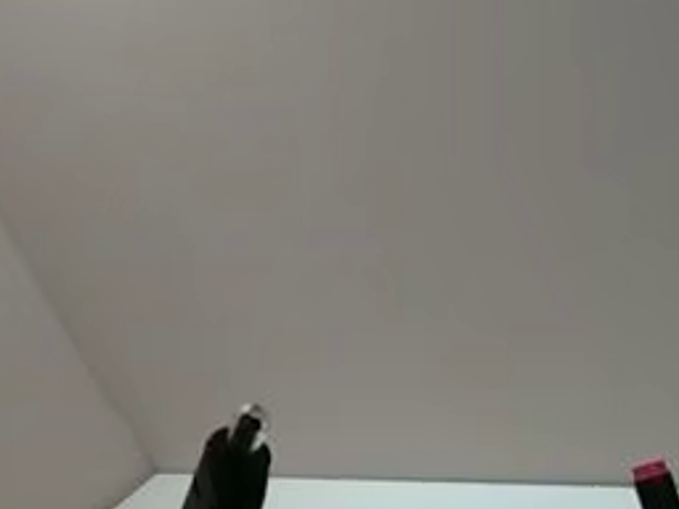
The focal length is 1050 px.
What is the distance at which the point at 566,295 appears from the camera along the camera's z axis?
0.611 metres

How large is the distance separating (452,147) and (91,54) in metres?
0.319

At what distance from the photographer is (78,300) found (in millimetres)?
1015

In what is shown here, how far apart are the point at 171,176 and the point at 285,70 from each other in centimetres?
17.9

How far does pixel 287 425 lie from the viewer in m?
0.889

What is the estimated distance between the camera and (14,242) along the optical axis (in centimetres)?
101.8

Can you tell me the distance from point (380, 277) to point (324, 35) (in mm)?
172

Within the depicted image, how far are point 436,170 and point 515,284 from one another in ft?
0.272

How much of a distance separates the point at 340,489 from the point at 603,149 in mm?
400

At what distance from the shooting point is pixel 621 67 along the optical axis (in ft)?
1.675

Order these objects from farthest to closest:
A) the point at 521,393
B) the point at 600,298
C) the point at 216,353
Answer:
1. the point at 216,353
2. the point at 521,393
3. the point at 600,298

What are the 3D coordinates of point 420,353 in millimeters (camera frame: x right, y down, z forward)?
(54, 69, 725)

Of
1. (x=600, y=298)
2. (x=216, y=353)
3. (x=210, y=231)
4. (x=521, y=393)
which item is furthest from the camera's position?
(x=216, y=353)

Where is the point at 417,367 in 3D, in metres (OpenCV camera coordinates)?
(0.053, 0.079, 0.734)

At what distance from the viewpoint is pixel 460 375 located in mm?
710

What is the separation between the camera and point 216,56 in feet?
2.277

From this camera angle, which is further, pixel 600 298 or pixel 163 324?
pixel 163 324

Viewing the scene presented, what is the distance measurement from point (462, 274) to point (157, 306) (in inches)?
14.03

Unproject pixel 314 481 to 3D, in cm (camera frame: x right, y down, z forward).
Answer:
(-2.2, 19.0, 87.3)

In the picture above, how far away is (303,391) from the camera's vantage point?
0.844 meters

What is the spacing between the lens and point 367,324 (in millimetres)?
744

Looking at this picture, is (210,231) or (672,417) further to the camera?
(210,231)
